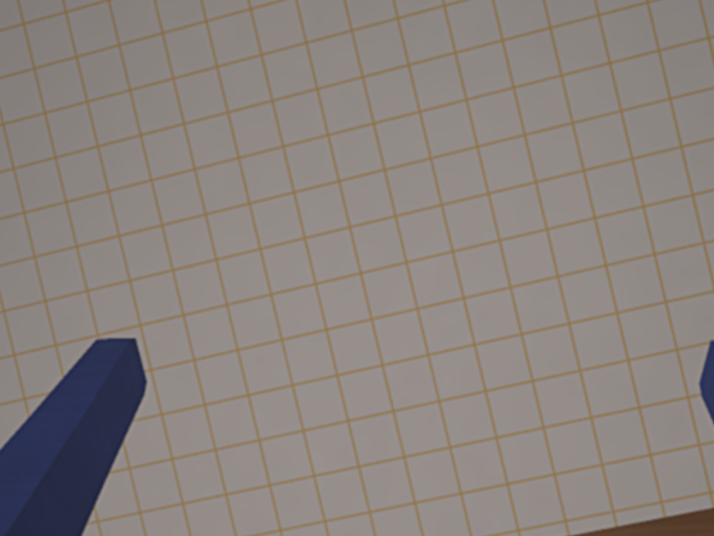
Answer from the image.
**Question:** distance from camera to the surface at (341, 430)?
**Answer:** ~201 mm

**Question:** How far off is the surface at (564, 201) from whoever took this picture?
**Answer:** ~188 mm

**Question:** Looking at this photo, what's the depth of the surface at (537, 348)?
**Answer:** ~190 mm

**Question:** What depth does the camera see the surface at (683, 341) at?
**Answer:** ~183 mm

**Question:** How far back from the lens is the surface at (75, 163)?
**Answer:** ~213 mm

